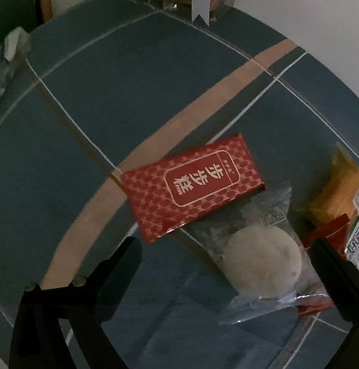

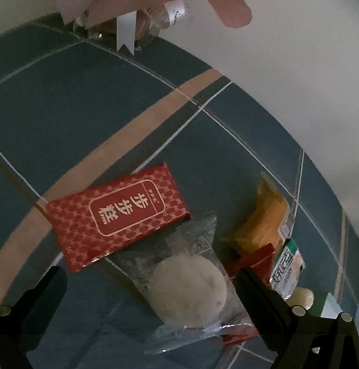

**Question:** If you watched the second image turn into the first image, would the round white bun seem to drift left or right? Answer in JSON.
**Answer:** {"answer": "right"}

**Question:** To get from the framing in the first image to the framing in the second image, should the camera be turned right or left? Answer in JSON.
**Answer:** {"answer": "right"}

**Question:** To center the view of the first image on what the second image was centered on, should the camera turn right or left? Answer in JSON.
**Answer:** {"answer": "right"}

